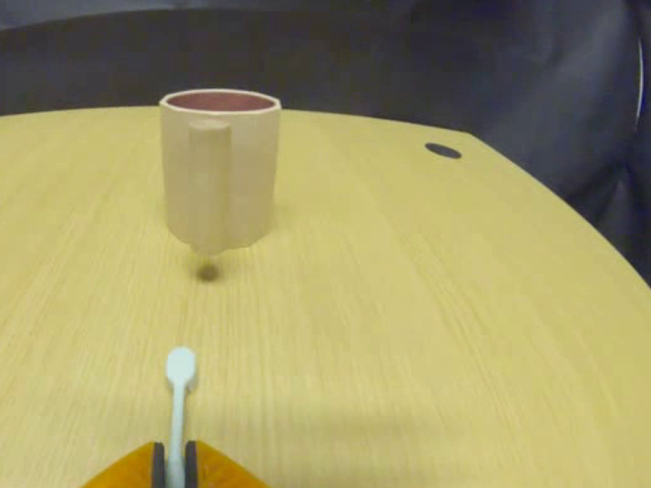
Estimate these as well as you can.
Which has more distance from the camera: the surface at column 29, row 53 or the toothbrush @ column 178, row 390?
the surface at column 29, row 53
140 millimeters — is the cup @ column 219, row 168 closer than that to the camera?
no
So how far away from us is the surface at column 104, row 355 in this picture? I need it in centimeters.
about 16.3 centimeters
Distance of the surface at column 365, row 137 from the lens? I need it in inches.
about 20.8 inches
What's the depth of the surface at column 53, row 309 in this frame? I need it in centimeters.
about 17.9 centimeters
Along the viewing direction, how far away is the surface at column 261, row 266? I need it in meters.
about 0.249 meters
